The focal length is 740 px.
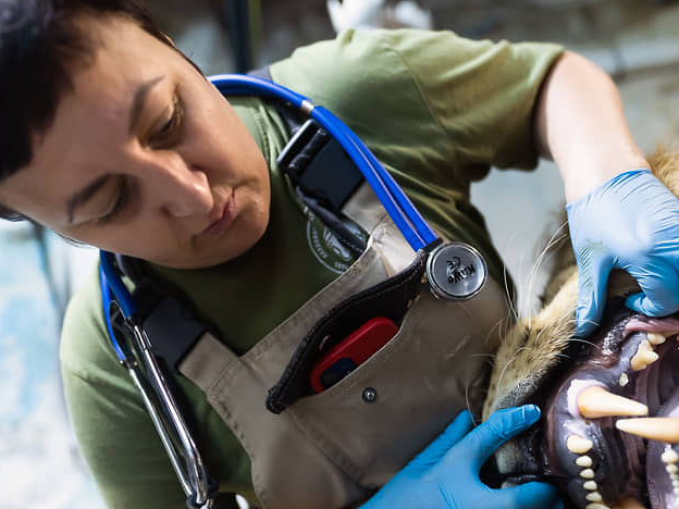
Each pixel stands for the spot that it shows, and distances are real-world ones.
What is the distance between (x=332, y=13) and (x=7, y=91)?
1608mm

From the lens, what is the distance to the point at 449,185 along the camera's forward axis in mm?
1024

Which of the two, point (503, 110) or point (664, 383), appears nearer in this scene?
point (664, 383)

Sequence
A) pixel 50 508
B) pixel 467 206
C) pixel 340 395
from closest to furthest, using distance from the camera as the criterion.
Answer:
1. pixel 340 395
2. pixel 467 206
3. pixel 50 508

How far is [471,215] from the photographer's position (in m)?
1.09

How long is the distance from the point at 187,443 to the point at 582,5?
2054 mm

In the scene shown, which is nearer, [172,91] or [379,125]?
[172,91]

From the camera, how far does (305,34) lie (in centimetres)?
246

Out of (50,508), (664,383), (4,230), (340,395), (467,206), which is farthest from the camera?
(4,230)

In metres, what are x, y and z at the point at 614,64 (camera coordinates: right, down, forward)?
(0.82, -0.57, 2.21)

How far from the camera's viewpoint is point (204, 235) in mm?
812

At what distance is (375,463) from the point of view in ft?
3.16

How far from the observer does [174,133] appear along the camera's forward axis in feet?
2.39

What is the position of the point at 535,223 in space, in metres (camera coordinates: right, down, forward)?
(0.52, -0.08, 1.97)

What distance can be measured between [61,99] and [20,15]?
0.24 feet

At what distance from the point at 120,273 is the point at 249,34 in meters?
1.50

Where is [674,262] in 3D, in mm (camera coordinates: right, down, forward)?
(335, 8, 734)

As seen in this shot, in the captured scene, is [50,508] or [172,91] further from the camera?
[50,508]

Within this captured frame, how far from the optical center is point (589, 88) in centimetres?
101

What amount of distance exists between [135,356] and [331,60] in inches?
17.9

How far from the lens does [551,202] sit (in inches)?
79.7

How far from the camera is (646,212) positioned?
79cm

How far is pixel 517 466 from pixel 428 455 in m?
0.13
